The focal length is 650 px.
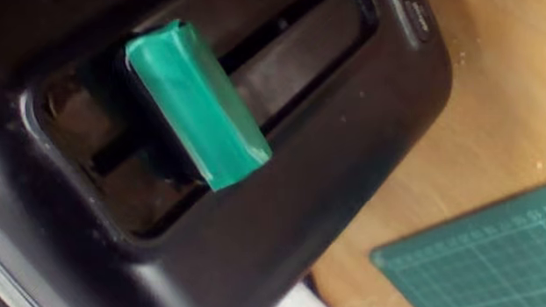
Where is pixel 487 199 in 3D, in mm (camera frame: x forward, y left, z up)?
(495, -166, -36)

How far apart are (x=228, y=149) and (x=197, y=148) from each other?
0.013 meters

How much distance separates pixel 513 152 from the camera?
453mm

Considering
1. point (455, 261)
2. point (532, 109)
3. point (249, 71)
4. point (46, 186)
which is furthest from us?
point (455, 261)

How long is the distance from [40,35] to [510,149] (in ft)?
1.094

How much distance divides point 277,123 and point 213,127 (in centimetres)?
5.8

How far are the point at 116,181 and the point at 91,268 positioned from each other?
1.32 inches

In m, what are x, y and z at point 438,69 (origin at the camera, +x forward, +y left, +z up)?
(0.388, -0.099, 0.051)

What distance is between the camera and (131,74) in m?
0.246

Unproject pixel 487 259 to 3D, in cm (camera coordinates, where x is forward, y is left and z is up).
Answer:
(53.0, -17.7, -8.8)

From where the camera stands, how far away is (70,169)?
23.8 cm

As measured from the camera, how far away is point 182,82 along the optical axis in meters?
0.240

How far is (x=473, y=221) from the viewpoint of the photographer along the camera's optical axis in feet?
1.690

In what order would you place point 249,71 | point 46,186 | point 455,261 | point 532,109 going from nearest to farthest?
point 46,186, point 249,71, point 532,109, point 455,261

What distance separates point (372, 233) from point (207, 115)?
0.397 m

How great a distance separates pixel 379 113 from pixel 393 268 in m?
0.307

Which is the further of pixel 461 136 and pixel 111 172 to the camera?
pixel 461 136

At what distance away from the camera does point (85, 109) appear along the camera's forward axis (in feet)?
0.801

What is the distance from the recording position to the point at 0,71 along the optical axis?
0.225 m

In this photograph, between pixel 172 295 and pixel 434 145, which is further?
pixel 434 145

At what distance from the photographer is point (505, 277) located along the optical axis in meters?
0.530

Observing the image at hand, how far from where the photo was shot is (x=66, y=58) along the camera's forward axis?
0.785 feet

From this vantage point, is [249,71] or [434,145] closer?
[249,71]
